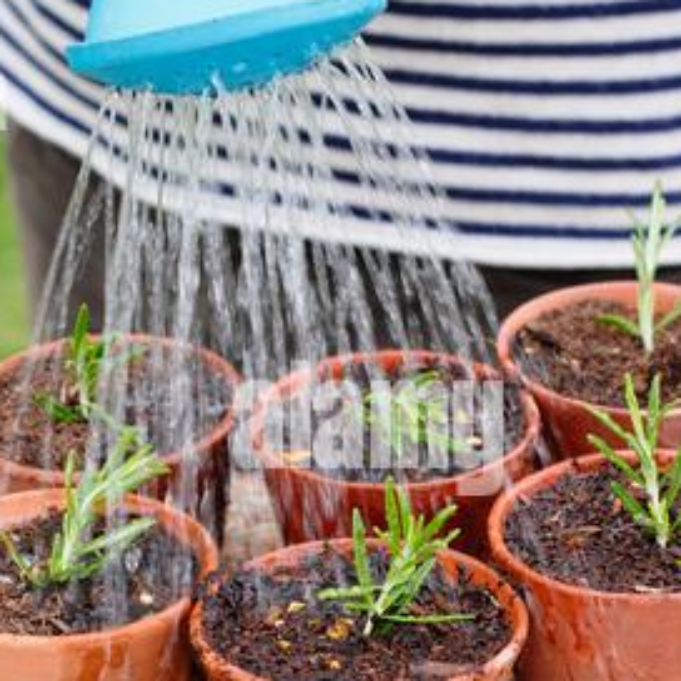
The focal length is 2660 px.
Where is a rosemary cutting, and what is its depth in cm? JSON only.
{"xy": [647, 279], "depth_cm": 98.5}
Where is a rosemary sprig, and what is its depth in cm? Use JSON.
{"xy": [647, 471], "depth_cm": 86.9}
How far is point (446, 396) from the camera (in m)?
0.96
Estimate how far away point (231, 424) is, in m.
0.95
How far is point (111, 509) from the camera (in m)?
0.89
